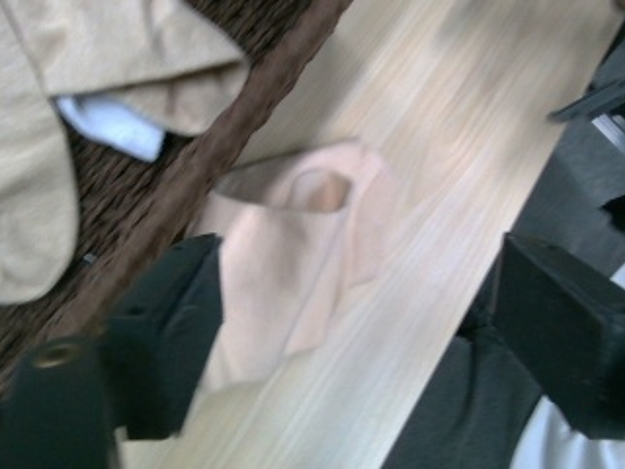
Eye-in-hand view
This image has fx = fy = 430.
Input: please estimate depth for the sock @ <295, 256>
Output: 221 mm
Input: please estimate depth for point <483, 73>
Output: 292 mm
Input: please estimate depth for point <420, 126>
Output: 271 mm
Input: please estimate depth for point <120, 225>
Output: 203 mm
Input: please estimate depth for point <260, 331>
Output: 219 mm
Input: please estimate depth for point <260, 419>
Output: 223 mm
